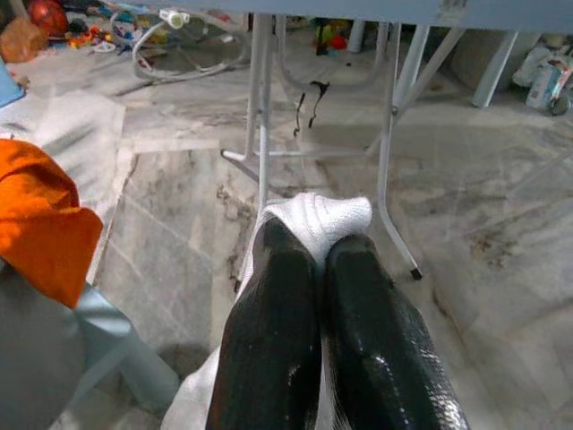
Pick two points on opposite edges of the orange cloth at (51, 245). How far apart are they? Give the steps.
True span ≈ 14.1 cm
Edge pixels: (51, 159), (51, 296)
Span in pixels = 296 - 159 = 137 px
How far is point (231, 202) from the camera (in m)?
1.17
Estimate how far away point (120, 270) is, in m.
0.96
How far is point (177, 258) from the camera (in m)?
1.01
